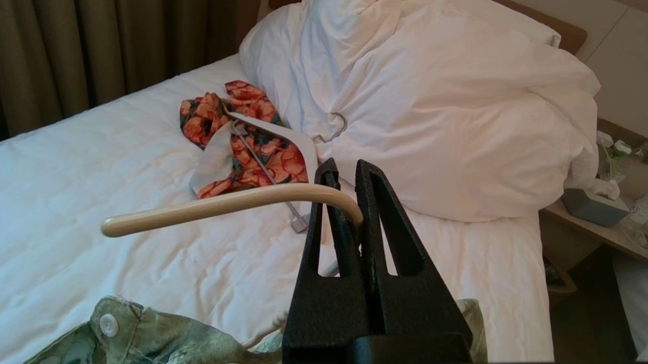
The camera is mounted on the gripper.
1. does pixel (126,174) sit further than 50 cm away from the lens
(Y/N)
Y
